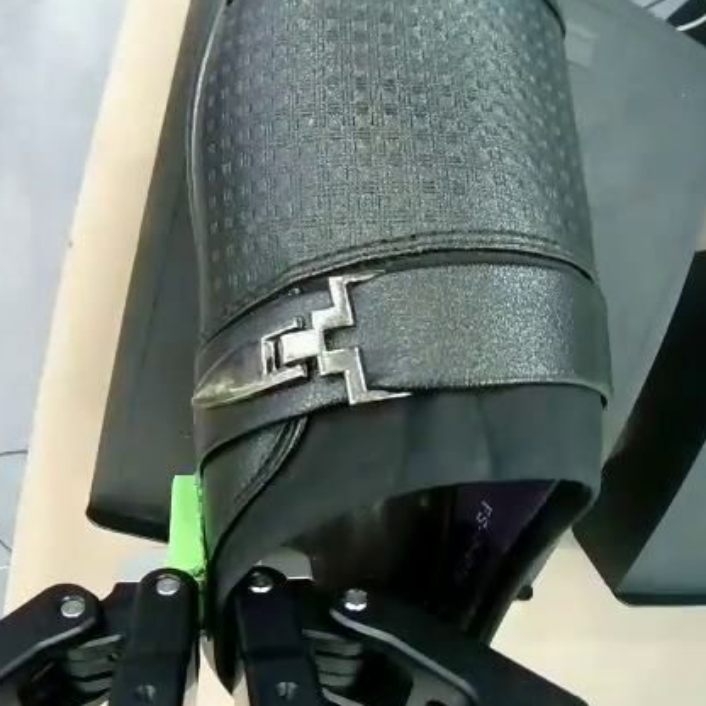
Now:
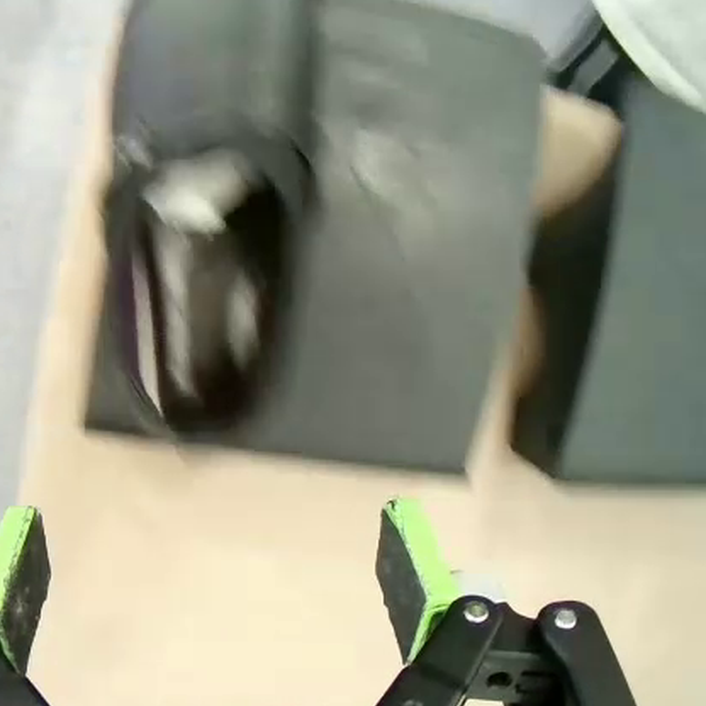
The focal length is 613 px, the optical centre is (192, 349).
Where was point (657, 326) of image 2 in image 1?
out of view
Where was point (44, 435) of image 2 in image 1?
[45, 452]
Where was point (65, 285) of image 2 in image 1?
[77, 272]
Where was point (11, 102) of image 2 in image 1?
out of view
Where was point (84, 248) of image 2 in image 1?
[104, 226]
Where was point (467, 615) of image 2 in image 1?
on the gripper
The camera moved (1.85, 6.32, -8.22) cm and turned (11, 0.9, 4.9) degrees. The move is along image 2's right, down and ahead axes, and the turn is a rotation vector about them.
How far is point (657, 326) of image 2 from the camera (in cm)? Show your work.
Match in image 1: out of view, so can't triangulate
Estimated depth ≈ 28.5 cm
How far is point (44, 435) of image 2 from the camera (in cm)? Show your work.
Match in image 1: (45, 452)
Lens distortion: small
Corrected for the turn = (45, 452) rotated by (-11, -0.9, -4.9) degrees = (41, 593)
Shift in y = 593 - 435 = 158 px
Pixels from centre = 593 - 349 = 244 px
Depth = (focal length * move down - pixels from centre * move ahead) / shift = (613 * 6.32 - 244 * (-8.22)) / 158 = (3874.16 - (-2005.68)) / 158 = 5879.84 / 158 = 37.2 cm
